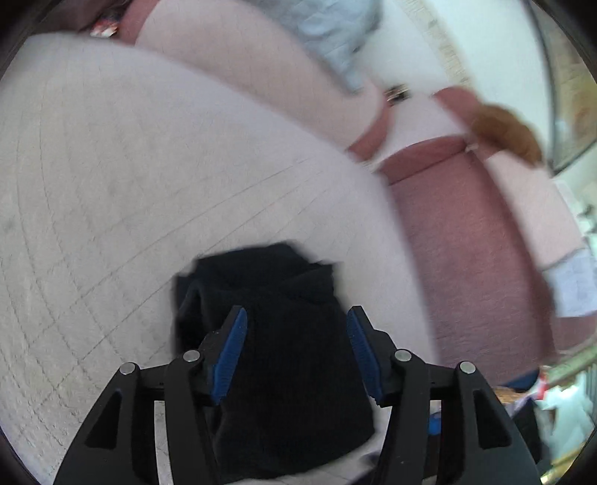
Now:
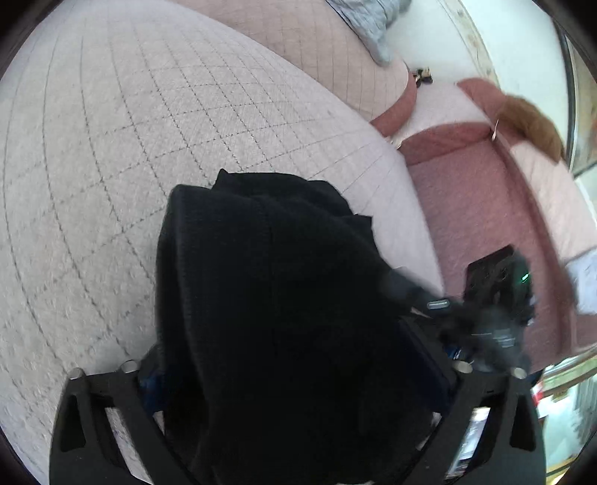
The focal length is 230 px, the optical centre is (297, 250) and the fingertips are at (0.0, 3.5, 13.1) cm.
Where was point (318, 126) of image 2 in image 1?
[284, 178]
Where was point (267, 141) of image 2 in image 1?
[233, 212]
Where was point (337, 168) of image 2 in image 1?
[302, 218]
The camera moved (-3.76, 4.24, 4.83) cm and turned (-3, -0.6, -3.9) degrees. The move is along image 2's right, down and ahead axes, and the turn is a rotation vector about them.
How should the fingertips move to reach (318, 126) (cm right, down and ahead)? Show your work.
Match in image 1: (284, 178)
Lens distortion: too large to triangulate
Estimated depth ≈ 28.3 cm
Right of the camera ≈ 2.9 cm
Down from the camera ≈ -17.1 cm
From the fingertips = (right, down, depth) − fingertips = (2.9, -17.1, 28.3) − (0.0, 3.5, 13.1) = (2.9, -20.6, 15.2) cm
Between the fingers? no
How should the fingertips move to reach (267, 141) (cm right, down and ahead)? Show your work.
Match in image 1: (233, 212)
Lens distortion: too large to triangulate
Estimated depth ≈ 19.9 cm
Right of the camera ≈ -2.8 cm
Down from the camera ≈ -10.3 cm
From the fingertips = (right, down, depth) − fingertips = (-2.8, -10.3, 19.9) − (0.0, 3.5, 13.1) = (-2.8, -13.8, 6.8) cm
Between the fingers? no
